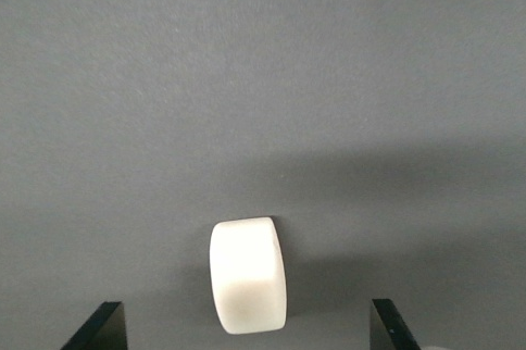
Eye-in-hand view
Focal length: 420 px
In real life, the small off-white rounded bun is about 5.9 cm long.
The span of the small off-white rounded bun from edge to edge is 3.7 cm.
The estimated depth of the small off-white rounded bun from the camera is 20.9 cm.
